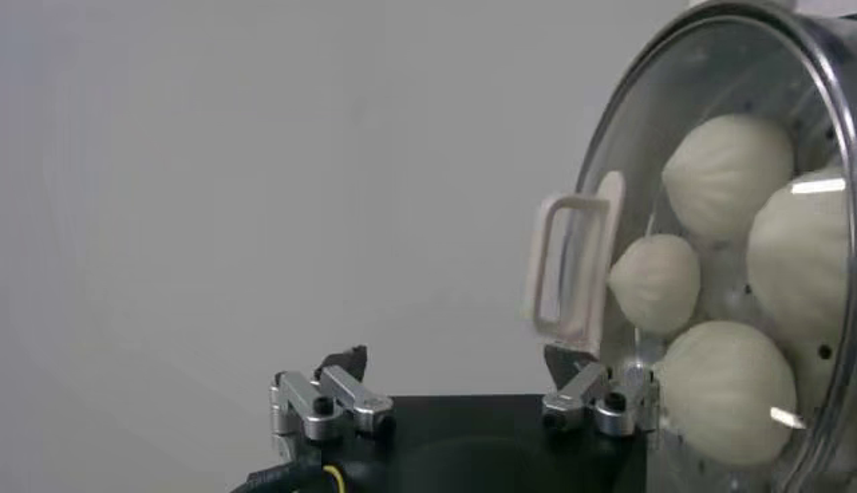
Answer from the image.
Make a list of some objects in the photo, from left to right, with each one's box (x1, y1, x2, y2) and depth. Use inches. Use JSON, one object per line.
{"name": "clear glass pot lid", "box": [577, 3, 857, 492], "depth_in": 9.9}
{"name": "white steamed bun", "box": [608, 234, 700, 336], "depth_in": 12.6}
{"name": "white steamed bun", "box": [655, 322, 797, 466], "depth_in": 9.0}
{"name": "white steamed bun", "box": [661, 115, 794, 240], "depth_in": 9.8}

